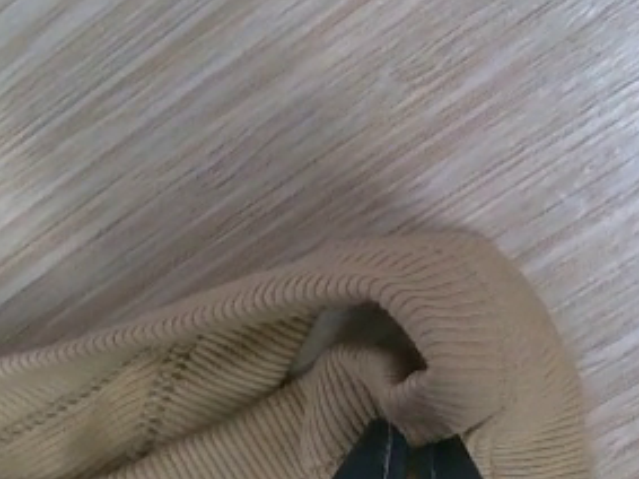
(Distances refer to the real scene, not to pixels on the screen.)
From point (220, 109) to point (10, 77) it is four centimetres.
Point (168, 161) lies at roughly sixteen centimetres from the camera.
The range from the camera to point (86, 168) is seventeen centimetres.
